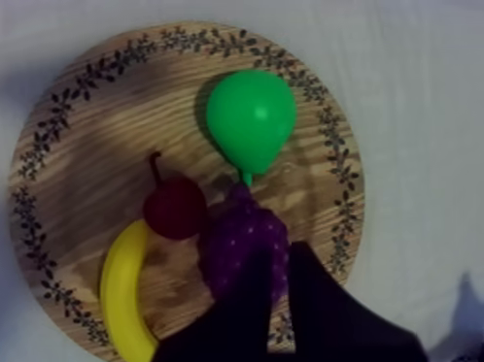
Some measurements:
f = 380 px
A gripper closing on the pear at (x=252, y=115) needs an opening of about 71 mm.
